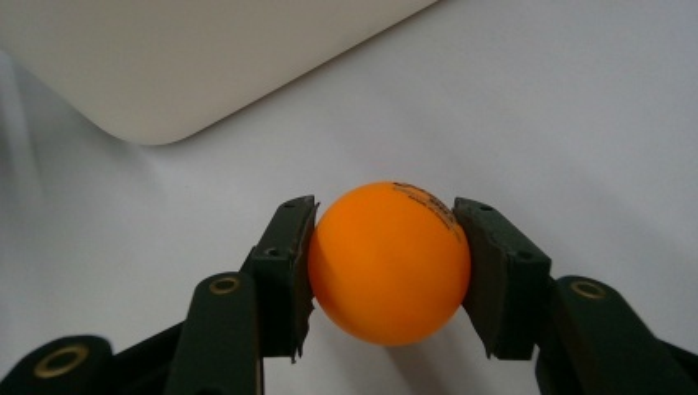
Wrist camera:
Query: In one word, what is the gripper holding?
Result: Ball
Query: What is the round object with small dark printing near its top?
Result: It looks like an orange ping-pong ball.
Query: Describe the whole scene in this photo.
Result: Two black gripper fingers with brass-coloured rings hold an orange ball between them, above a plain whitish surface. Part of a pale, smooth object with a rounded corner is visible at the top left.
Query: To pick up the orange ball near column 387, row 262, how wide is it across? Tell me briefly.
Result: 3.2 cm or so.
